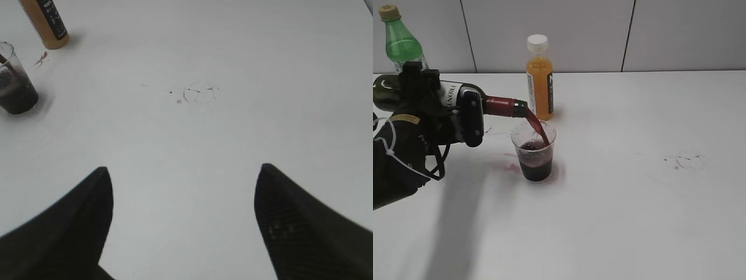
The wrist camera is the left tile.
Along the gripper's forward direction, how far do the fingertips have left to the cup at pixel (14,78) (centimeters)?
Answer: 31.0 cm
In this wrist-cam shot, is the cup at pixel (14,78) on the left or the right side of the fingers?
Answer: left
